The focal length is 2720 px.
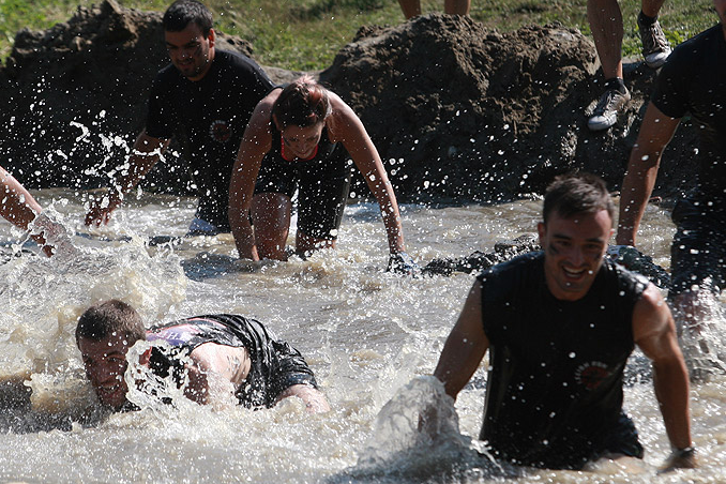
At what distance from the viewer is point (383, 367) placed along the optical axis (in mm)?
12098

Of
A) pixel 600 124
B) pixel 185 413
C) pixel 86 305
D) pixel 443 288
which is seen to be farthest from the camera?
pixel 600 124

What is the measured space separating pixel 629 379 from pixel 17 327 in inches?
107

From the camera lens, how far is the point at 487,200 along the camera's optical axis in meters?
18.9

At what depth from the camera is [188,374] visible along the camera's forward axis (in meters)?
10.2

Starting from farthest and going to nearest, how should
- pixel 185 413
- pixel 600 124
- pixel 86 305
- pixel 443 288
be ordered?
pixel 600 124 > pixel 443 288 > pixel 86 305 > pixel 185 413

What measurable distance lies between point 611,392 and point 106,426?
247 cm

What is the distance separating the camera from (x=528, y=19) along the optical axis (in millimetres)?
23393

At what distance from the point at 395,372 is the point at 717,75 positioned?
5.77 feet

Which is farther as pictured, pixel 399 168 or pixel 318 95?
pixel 399 168

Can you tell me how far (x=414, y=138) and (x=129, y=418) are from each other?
9212 millimetres

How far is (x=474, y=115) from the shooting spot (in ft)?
63.2

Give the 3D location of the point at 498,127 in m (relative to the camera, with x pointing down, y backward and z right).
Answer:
(-0.81, -19.21, 0.96)

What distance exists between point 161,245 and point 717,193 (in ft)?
20.1

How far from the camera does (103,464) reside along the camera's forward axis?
943 centimetres

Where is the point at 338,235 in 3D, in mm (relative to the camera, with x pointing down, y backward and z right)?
(-44, -17110, -152)

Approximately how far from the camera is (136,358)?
1018 cm

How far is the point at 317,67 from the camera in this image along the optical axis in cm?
2275

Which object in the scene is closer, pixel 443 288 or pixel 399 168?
pixel 443 288

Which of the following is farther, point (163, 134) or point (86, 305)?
point (163, 134)

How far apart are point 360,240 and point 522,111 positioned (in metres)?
2.64

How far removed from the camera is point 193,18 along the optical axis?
15.9m

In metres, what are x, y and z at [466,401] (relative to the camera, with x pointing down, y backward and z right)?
(0.62, -10.56, 0.40)
